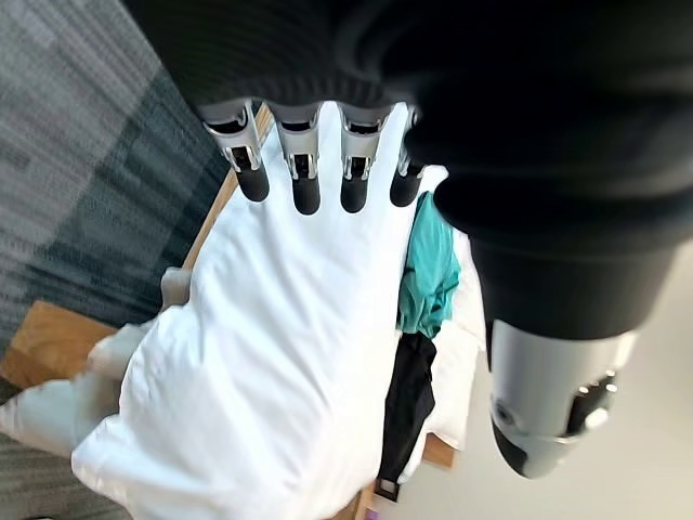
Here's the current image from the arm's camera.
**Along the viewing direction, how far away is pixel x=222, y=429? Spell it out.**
Thirty-eight centimetres.

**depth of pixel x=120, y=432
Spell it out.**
Forty-one centimetres.

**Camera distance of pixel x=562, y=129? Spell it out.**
Five centimetres.

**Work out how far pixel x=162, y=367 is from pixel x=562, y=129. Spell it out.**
Forty-five centimetres.

